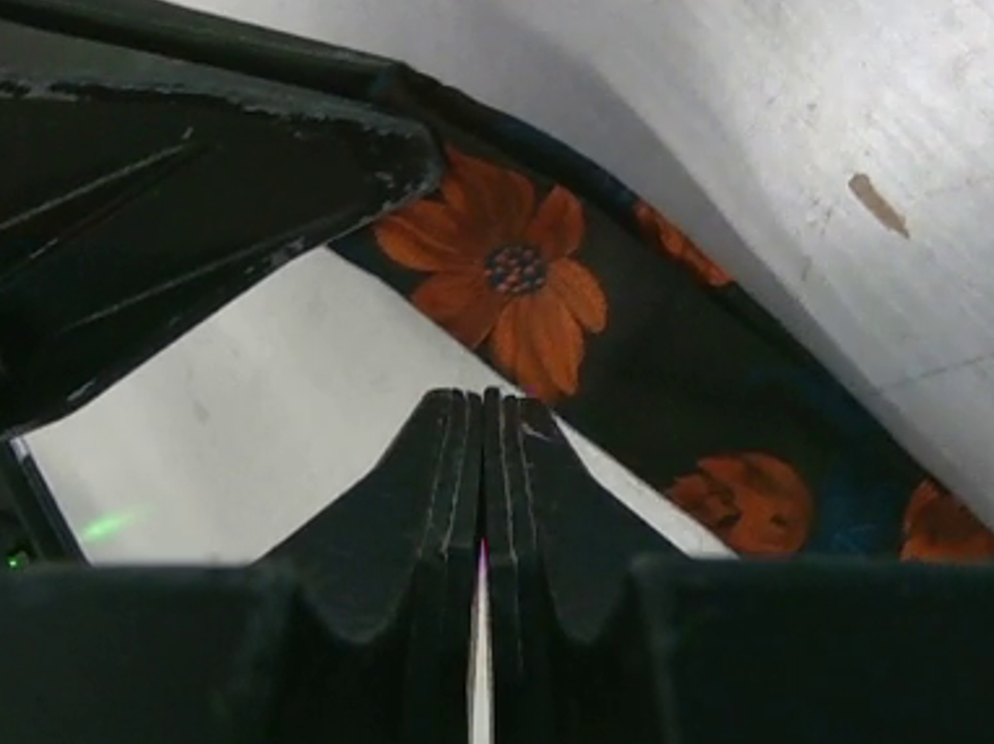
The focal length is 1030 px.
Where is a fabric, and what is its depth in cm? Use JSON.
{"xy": [555, 271], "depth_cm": 18.0}
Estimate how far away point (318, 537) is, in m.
0.087
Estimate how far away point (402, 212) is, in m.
0.173
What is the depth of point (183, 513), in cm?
34.8
